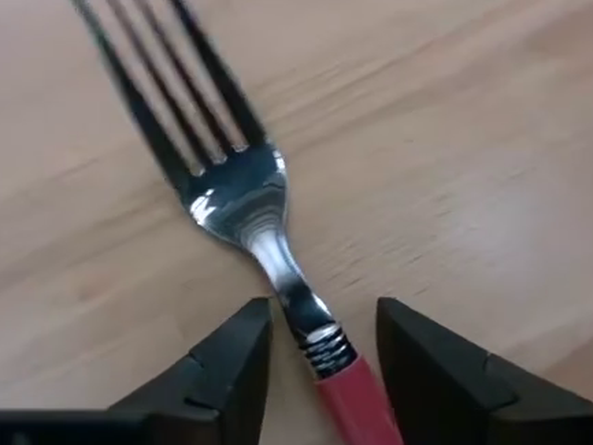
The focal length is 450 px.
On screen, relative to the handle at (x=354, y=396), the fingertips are higher.
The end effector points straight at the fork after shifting 2 cm to the left and 3 cm up.
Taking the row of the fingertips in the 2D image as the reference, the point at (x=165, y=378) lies below it.
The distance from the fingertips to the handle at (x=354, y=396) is 2 cm.
